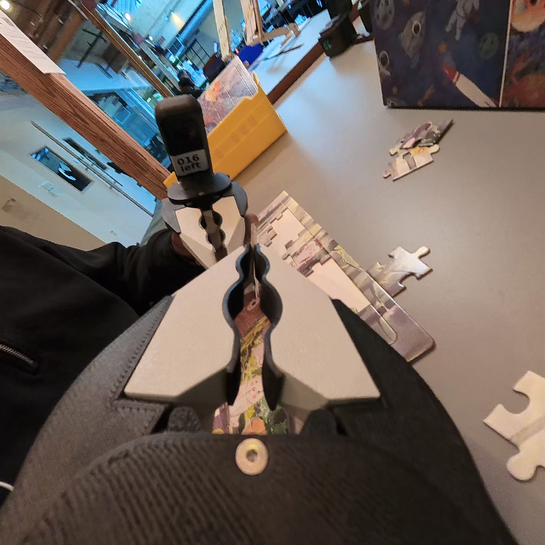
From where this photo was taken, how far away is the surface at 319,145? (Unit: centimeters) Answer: 41.3 cm from the camera.
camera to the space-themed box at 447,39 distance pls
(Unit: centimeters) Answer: I'd estimate 23.8 cm.
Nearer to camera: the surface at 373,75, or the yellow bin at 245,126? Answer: Pretty sure it's the surface at 373,75.
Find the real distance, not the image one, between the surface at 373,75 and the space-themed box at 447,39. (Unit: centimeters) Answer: That's roughly 22.7 cm.
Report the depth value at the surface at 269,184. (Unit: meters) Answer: Its depth is about 0.454 m.
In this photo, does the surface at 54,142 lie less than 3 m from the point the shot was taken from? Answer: No.
